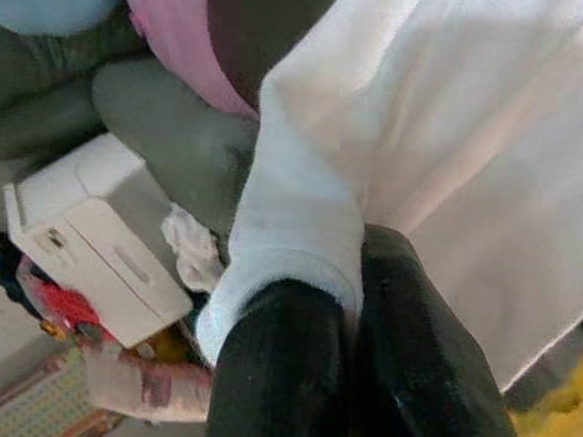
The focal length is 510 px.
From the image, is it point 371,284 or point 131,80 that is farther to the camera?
point 131,80

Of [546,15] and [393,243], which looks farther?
[546,15]

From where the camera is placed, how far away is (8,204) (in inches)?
40.08

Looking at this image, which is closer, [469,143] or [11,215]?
[469,143]

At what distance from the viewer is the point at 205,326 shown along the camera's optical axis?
68 mm

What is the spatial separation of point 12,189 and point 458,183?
1.126 metres

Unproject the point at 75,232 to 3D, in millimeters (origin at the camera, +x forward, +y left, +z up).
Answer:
(999, 428, -28)

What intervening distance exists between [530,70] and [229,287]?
0.273 feet

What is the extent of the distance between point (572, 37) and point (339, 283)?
8.4cm

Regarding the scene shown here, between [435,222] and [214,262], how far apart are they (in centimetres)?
95.8

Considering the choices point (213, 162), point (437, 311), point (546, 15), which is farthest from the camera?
point (213, 162)

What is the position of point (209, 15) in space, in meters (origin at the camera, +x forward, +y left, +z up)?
(0.739, 0.122, 0.303)

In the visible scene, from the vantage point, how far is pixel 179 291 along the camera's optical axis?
3.819ft

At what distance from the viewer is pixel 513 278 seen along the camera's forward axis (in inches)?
4.10

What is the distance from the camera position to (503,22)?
0.105 meters

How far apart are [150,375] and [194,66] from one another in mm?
756

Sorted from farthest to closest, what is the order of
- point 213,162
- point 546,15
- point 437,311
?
1. point 213,162
2. point 546,15
3. point 437,311

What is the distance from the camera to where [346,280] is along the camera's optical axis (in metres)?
0.066

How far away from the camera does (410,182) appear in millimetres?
108

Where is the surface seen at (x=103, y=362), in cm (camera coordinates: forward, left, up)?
(117.1, 43.7, -33.4)

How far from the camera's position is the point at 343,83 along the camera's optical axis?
0.107m

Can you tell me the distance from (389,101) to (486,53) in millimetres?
24

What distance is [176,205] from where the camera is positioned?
3.371 feet
